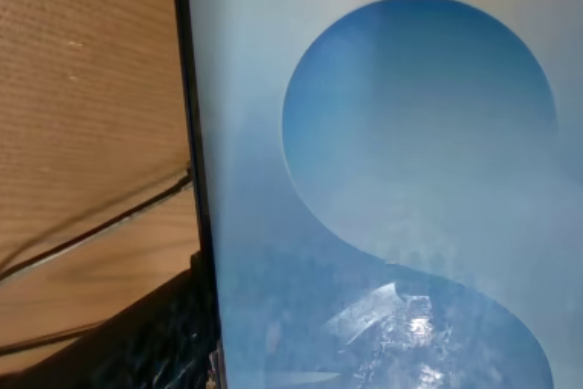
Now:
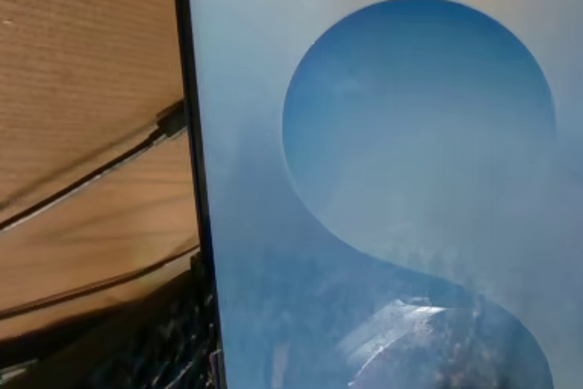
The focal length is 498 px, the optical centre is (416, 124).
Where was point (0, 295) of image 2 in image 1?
[13, 329]
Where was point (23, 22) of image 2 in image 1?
[86, 77]
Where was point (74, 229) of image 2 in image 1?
[93, 267]
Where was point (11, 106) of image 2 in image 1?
[60, 150]
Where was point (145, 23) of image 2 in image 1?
hidden
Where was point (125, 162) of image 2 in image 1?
[152, 205]
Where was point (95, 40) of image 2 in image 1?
[144, 94]
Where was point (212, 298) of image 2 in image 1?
on the gripper
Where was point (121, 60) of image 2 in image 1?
[164, 112]
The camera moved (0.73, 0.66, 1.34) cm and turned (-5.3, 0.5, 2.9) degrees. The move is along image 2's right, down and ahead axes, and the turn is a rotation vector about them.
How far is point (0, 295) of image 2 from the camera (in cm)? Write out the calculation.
Same point in image 1: (13, 329)
Lens distortion: too large to triangulate
Depth ≈ 30.5 cm
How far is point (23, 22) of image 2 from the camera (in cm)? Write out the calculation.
Same point in image 1: (86, 77)
Lens distortion: small
Corrected for the turn = (86, 77) rotated by (5.3, -0.5, -2.9) degrees = (73, 47)
Parallax in x = 73 − 23 = 50 px
Pixels from centre = 73 − 416 = -343 px
Depth = (focal length × move right − pixels from centre × move ahead) / parallax = (498 × 0.73 − (-343) × 1.34) / 50 = (363.54 − (-459.62)) / 50 = 823.16 / 50 = 16.5 cm
